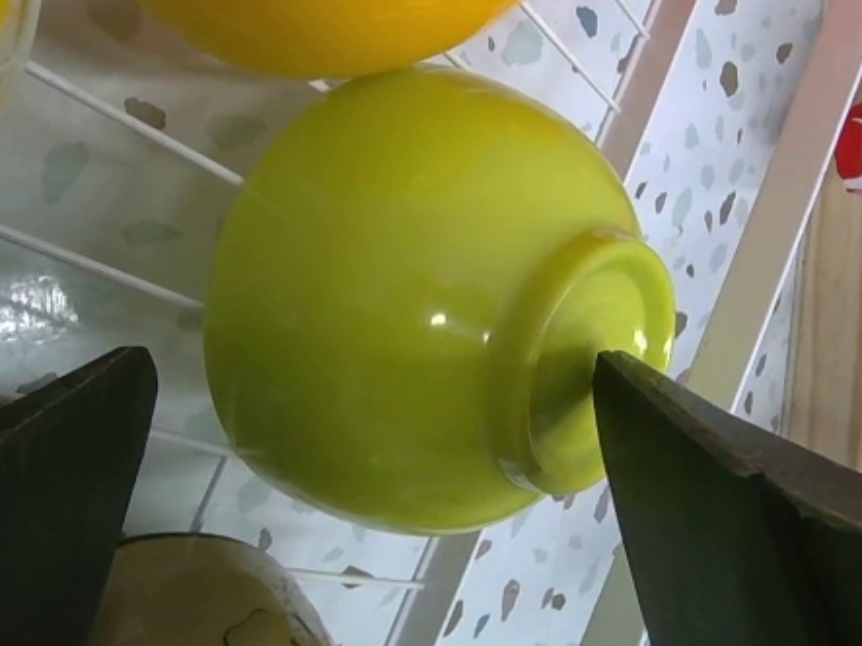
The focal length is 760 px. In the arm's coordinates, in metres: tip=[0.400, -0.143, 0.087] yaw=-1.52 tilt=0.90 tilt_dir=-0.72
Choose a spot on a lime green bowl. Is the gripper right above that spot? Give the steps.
Lime green bowl: at (432, 259)
Where the gripper would land: (371, 361)
Gap right in the picture ≈ 0.002 m
Gap up in the picture ≈ 0.023 m
Picture right, in the arm's axes = (cos(yaw), sin(yaw)) = (cos(-1.52), sin(-1.52)) = (0.051, -0.999)
Picture up, in the arm's axes = (-sin(yaw), cos(yaw)) = (0.999, 0.051)
Move = gap right × picture right + gap up × picture up = 0.002 × (0.051, -0.999) + 0.023 × (0.999, 0.051) = (0.023, -0.001) m
Target = tip + move = (0.400, -0.143) + (0.023, -0.001) = (0.423, -0.144) m
Length of the move = √(0.023² + (-0.001)²) = 0.023 m
Lined up (within 0.02 m)? 0.023 ≥ 0.02, so no
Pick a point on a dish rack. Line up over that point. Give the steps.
Dish rack: at (135, 296)
Where the gripper would land: (371, 361)
Gap right in the picture ≈ -0.017 m
Gap up in the picture ≈ -0.002 m
Picture right, in the arm's axes = (cos(yaw), sin(yaw)) = (cos(-1.52), sin(-1.52)) = (0.051, -0.999)
Picture up, in the arm's axes = (-sin(yaw), cos(yaw)) = (0.999, 0.051)
Move = gap right × picture right + gap up × picture up = -0.017 × (0.051, -0.999) + (-0.002) × (0.999, 0.051) = (-0.003, 0.017) m
Target = tip + move = (0.400, -0.143) + (-0.003, 0.017) = (0.397, -0.126) m
Length of the move = √((-0.003)² + 0.017²) = 0.017 m
Lined up to begin with (within 0.02 m)? 0.017 < 0.02, so yes
